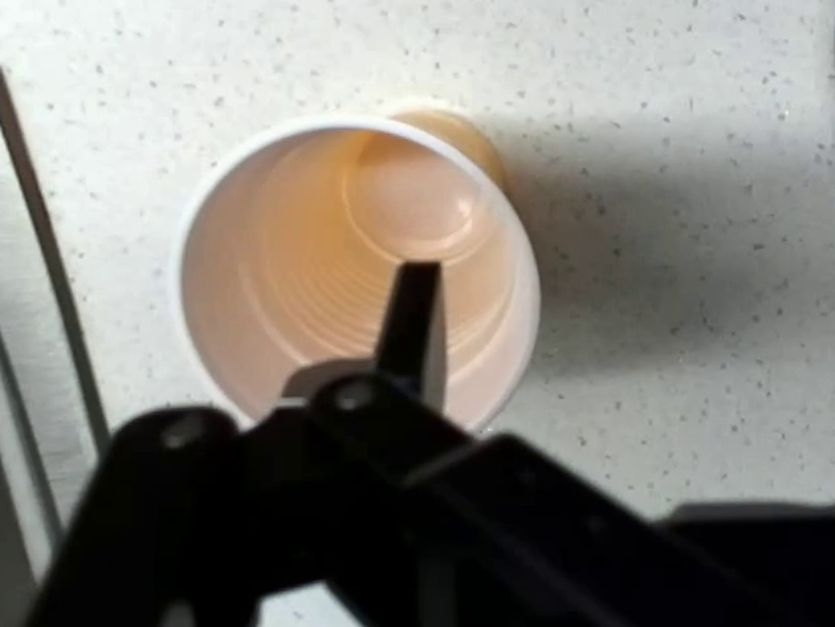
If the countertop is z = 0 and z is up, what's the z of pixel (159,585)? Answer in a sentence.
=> It's 27.0 cm up.
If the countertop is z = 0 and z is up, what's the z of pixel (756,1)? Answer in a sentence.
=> Its height is 0.0 cm.
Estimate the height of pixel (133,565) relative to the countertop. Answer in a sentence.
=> Its height is 26.8 cm.
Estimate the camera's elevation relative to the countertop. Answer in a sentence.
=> It's 34.2 cm up.
